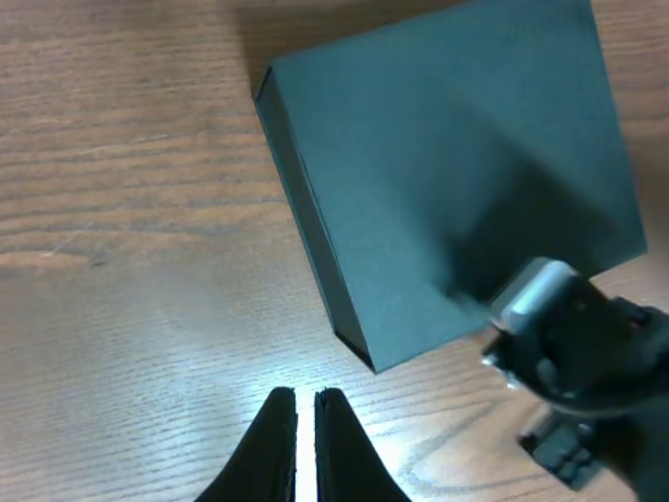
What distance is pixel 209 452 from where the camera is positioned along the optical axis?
31.7cm

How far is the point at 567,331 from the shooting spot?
0.699ft

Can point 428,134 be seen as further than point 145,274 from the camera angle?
No

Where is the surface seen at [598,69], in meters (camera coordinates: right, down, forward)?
(0.161, -0.112, 0.284)

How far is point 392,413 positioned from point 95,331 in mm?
225

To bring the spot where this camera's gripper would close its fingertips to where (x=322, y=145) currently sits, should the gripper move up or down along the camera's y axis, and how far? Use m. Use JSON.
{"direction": "up", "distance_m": 0.089}

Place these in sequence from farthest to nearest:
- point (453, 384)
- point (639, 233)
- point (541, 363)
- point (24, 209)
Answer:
point (453, 384), point (639, 233), point (24, 209), point (541, 363)

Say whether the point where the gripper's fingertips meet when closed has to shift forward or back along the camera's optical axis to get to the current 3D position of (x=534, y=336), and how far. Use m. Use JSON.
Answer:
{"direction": "forward", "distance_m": 0.120}

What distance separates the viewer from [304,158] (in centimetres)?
23.8

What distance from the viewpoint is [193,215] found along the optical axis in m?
0.30

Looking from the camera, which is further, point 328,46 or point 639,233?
point 639,233

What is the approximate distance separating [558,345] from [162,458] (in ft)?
0.86

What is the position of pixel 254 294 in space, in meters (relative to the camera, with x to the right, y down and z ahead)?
(-0.057, 0.031, 0.319)

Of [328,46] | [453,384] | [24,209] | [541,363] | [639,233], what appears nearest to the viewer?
[541,363]

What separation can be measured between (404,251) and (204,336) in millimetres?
153

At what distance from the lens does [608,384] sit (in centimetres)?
21.0

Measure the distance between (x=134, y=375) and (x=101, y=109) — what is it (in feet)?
0.58

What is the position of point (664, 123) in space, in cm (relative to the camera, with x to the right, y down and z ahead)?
(28.6, -11.1, 40.6)

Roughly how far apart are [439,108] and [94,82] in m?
0.22

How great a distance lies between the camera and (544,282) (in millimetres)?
215

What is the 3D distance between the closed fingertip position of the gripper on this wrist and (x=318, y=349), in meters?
0.24

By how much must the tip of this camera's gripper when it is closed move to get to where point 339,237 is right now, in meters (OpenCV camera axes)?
(0.008, -0.041, 0.151)

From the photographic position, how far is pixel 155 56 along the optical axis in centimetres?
29.0

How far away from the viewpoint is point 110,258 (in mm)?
291

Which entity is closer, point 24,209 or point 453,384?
point 24,209

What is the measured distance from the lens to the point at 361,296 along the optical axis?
0.822 feet

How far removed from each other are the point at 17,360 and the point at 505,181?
1.065ft
